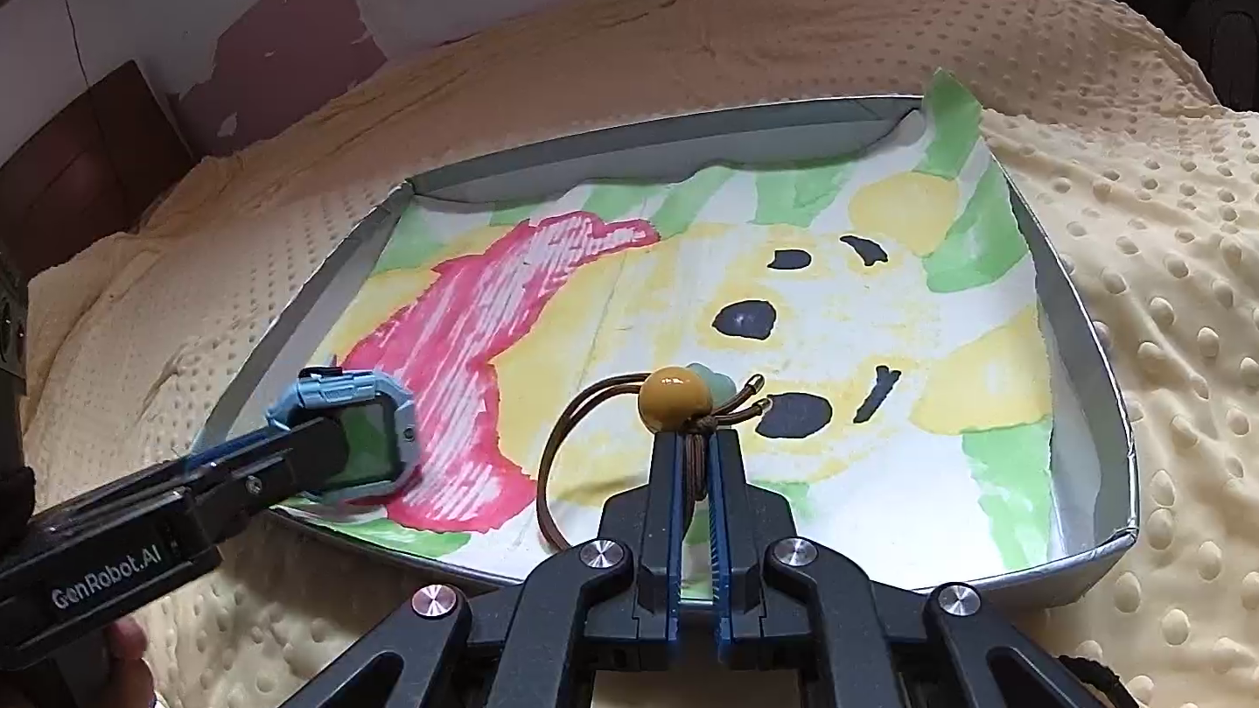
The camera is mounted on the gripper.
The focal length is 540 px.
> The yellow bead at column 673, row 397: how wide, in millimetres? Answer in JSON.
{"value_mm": 17}
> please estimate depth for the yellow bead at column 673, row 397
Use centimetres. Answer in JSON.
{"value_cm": 12.3}
